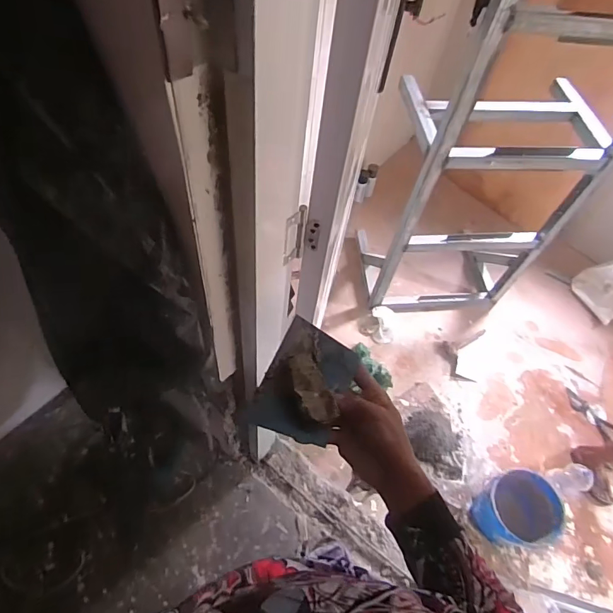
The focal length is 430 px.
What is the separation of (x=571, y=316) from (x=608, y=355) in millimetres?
268

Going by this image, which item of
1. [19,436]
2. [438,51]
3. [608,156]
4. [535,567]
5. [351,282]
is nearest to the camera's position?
[19,436]

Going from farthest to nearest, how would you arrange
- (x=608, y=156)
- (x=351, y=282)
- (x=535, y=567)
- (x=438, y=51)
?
(x=438, y=51), (x=351, y=282), (x=535, y=567), (x=608, y=156)

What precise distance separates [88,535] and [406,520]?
1.20 meters

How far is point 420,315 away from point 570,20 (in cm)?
131.6

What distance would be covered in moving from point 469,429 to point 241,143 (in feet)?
5.93

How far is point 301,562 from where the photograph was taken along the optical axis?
531 millimetres

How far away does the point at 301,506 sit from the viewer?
4.620 ft

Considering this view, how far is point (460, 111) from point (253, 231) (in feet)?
3.43

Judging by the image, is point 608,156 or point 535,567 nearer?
point 608,156

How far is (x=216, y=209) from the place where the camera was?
503 millimetres

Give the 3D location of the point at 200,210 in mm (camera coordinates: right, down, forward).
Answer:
(-117, -106, 476)

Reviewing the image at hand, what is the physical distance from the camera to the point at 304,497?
4.678 ft

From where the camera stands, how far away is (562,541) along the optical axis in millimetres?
1753

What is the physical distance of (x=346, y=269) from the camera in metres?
2.16

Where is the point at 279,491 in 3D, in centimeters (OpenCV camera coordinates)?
(-8.8, 61.1, 141.9)

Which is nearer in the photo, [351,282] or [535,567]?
[535,567]

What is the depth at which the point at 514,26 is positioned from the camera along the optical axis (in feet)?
3.54

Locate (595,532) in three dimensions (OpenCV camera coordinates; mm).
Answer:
(1209, 947, 1803)

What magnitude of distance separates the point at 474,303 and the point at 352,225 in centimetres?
80.4

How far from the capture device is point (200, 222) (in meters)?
0.49

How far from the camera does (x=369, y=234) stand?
250.2cm
